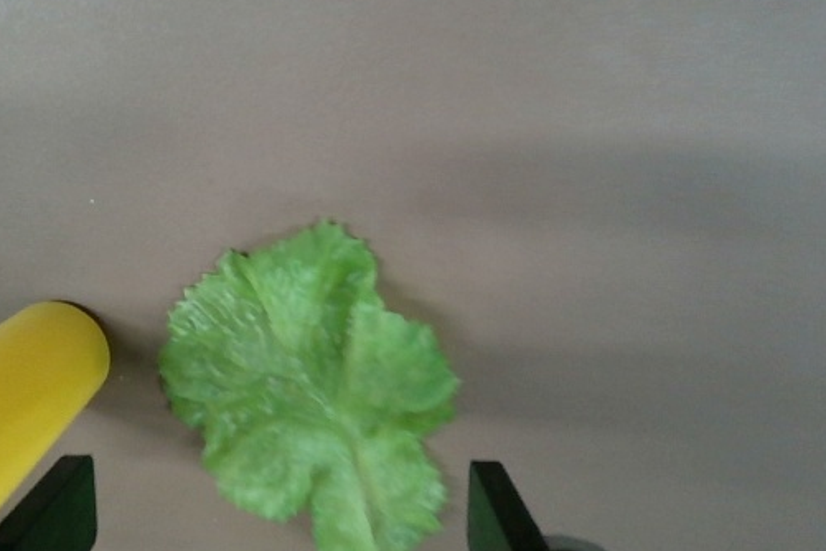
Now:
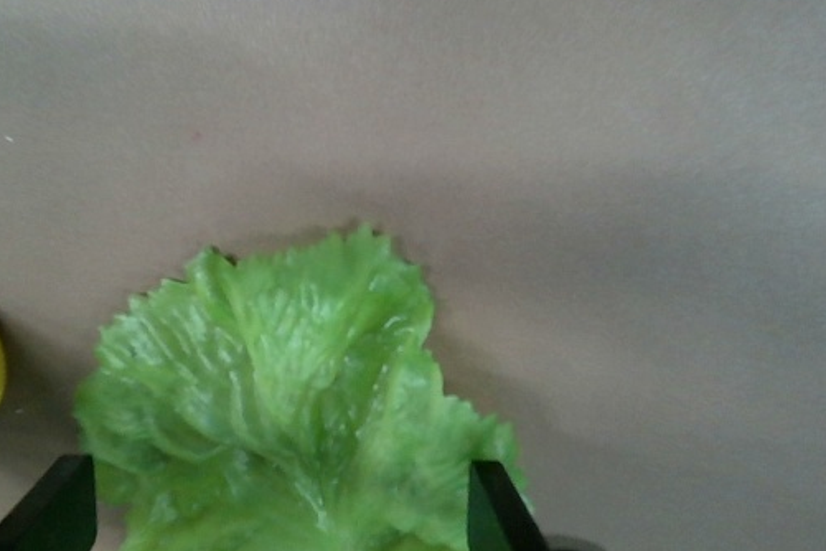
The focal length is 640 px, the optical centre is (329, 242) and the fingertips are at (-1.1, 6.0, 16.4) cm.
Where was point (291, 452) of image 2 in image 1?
[301, 370]
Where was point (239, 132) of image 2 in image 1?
[238, 174]
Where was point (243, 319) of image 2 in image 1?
[258, 289]
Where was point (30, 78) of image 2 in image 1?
[100, 160]
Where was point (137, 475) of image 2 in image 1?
[206, 404]
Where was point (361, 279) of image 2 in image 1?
[327, 253]
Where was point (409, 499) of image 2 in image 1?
[379, 384]
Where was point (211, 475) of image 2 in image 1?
[253, 396]
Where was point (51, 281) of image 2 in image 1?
[131, 287]
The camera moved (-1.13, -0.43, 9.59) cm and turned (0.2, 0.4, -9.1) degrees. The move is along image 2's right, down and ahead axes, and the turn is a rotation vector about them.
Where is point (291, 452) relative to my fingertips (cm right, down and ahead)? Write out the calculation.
Same point in image 1: (301, 370)
Lens distortion: small
Without the rotation = (301, 370) rotated by (-0.2, -0.4, 9.1) degrees = (276, 366)
Shift in y = 366 - 452 = -86 px
Pixels from centre = 366 - 242 = 124 px
Depth = (focal length * move down - pixels from centre * move ahead) / shift = (640 * (-0.43) - 124 * 9.59) / (-86) = (-275.2 - 1189.16) / (-86) = -1464.36 / (-86) = 17.0 cm
Right of the camera = (x - centre x) * depth / focal length = (291 - 329) * 17.0 / 640 = -1.0 cm
Down from the camera = (y - centre y) * depth / focal length = (452 - 242) * 17.0 / 640 = 5.6 cm
Offset = (right, down, depth) - fingertips = (-1.0, 5.6, 17.0) - (-1.1, 6.0, 16.4) = (0.1, -0.4, 0.6) cm
If I closed now, would that point be between the fingertips? maybe
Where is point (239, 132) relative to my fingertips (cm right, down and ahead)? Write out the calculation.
Same point in image 1: (238, 174)
Lens distortion: small
Without the rotation = (238, 174) rotated by (-0.2, -0.4, 9.1) degrees = (245, 162)
Shift in y = 162 - 132 = 30 px
Pixels from centre = 162 - 242 = -80 px
Depth = (focal length * move down - pixels from centre * move ahead) / shift = (640 * (-0.43) - (-80) * 9.59) / 30 = (-275.2 - (-767.2)) / 30 = 492 / 30 = 16.4 cm
Right of the camera = (x - centre x) * depth / focal length = (239 - 329) * 16.4 / 640 = -2.3 cm
Down from the camera = (y - centre y) * depth / focal length = (132 - 242) * 16.4 / 640 = -2.8 cm
Offset = (right, down, depth) - fingertips = (-2.3, -2.8, 16.4) - (-1.1, 6.0, 16.4) = (-1.2, -8.8, 0.0) cm
If I closed now, would that point be between the fingertips? no
